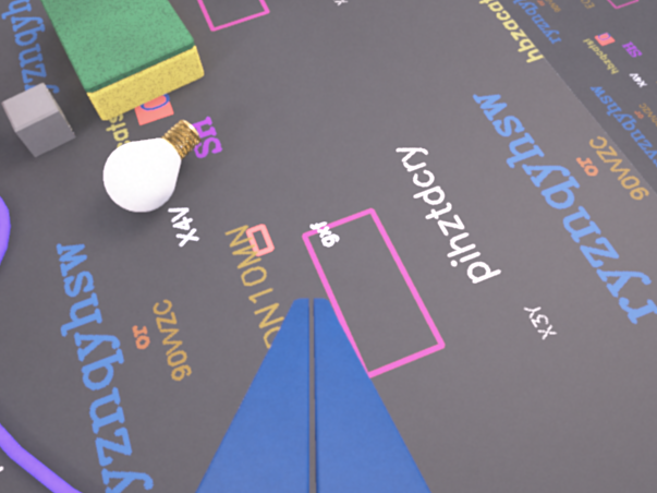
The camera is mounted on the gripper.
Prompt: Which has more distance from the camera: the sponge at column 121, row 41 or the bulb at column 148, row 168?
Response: sponge

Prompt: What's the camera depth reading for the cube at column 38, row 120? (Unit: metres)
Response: 0.330

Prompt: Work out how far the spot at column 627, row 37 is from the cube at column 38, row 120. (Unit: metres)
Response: 1.445

